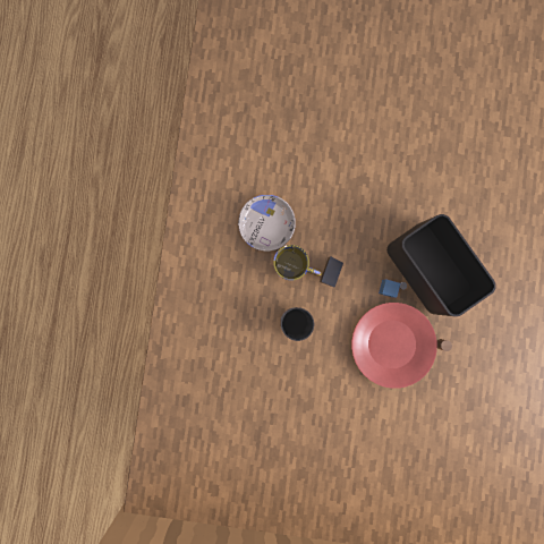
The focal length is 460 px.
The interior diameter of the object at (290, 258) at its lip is 3 inches.
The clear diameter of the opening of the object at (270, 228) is 5 inches.
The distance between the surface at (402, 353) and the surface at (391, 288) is 6 inches.
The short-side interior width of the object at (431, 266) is 5 inches.
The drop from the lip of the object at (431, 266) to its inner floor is 5 inches.
